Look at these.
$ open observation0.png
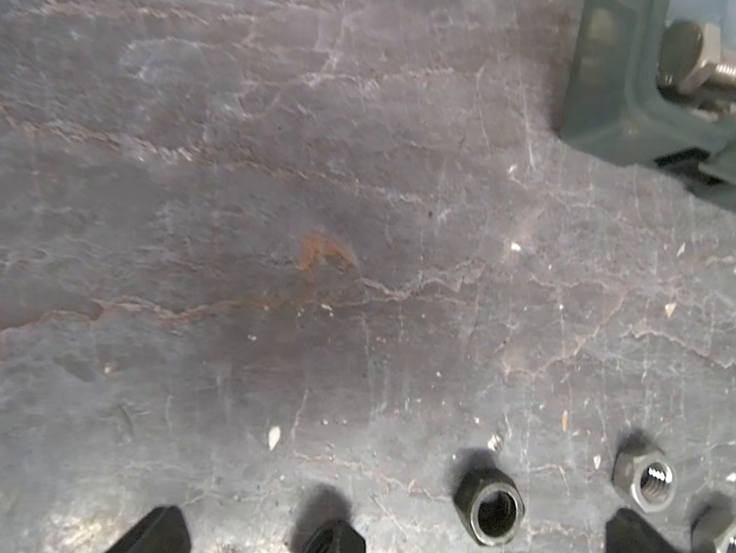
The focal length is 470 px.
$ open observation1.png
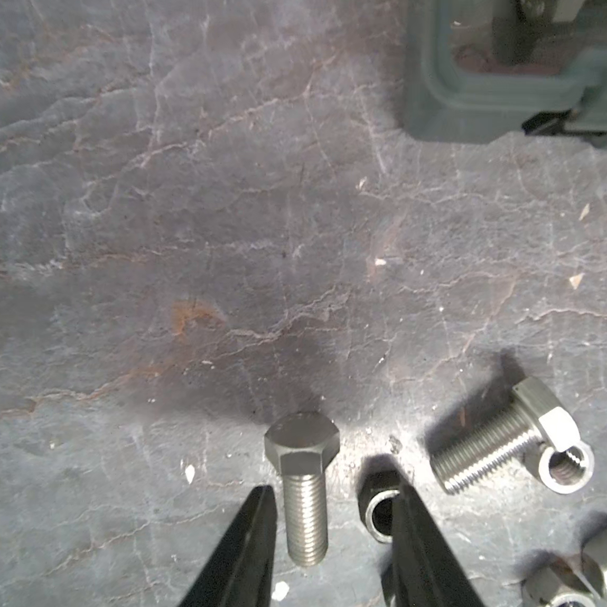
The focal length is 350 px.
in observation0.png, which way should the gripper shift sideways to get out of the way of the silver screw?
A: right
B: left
B
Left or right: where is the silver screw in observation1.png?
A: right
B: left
A
